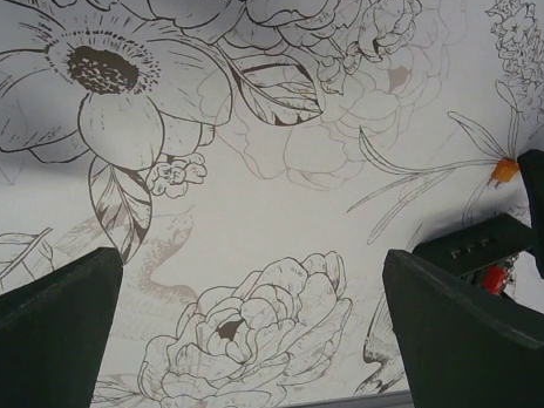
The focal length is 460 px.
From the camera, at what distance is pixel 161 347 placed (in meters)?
0.23

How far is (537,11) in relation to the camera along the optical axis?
0.23 m

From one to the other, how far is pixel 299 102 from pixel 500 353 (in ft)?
0.44

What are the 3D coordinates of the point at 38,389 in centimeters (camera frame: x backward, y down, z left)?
(-9.4, 3.9, 4.9)

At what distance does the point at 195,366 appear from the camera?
25.4 centimetres

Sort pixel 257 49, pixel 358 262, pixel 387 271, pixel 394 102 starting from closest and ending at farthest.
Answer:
pixel 387 271
pixel 257 49
pixel 394 102
pixel 358 262

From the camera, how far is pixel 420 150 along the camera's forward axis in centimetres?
24.6

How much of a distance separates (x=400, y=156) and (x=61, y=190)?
164mm

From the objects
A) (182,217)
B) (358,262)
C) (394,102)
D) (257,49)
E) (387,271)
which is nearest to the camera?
(387,271)

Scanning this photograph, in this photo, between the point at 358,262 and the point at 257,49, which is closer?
the point at 257,49

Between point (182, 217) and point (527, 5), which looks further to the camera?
point (527, 5)

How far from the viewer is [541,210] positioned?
0.27m

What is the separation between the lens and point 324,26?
180mm

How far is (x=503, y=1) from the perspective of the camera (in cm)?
21.7

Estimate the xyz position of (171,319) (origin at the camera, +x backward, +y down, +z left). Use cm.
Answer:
(-22.6, 5.7, 5.0)

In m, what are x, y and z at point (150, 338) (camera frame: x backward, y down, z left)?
(-0.226, 0.067, 0.060)

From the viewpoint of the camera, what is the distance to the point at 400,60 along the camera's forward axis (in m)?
0.21

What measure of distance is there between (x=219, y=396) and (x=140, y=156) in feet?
0.57

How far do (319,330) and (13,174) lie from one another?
0.20m

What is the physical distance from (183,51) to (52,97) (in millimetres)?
47

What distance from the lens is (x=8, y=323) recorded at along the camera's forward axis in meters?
0.08

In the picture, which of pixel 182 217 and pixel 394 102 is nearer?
pixel 182 217

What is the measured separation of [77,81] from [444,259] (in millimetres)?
229
